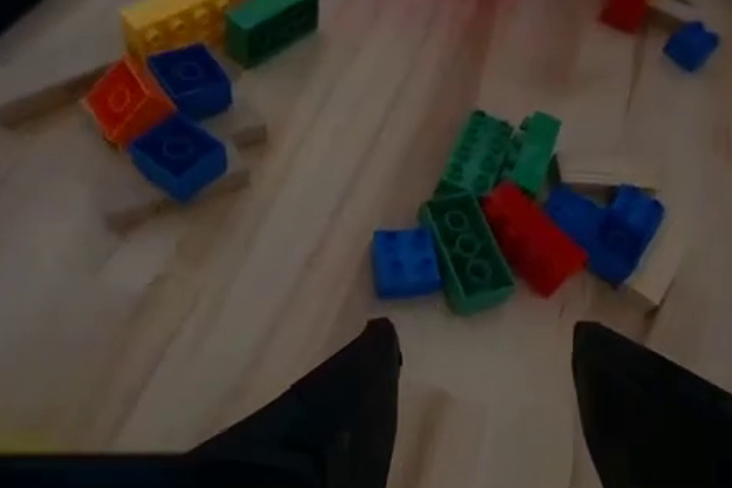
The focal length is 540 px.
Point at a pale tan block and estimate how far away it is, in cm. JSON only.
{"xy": [135, 201], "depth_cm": 27.0}
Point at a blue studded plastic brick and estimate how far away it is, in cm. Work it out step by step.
Location: (176, 153)
Edge pixels: (157, 127), (204, 187)
Size in the image = √((204 − 157)² + (187 − 127)²) = 76 px
Physical size ≈ 3.7 cm
Depth = focal length × physical size / size in the image = 540 × 3.7 / 76 = 26.3 cm
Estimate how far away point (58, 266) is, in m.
0.259
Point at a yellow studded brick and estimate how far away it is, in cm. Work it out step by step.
Location: (171, 20)
Edge pixels: (123, 26), (229, 5)
Size in the image = √((229 − 123)² + (26 − 5)²) = 108 px
Physical size ≈ 6.1 cm
Depth = focal length × physical size / size in the image = 540 × 6.1 / 108 = 30.5 cm
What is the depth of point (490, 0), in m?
0.439
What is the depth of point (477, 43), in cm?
40.9
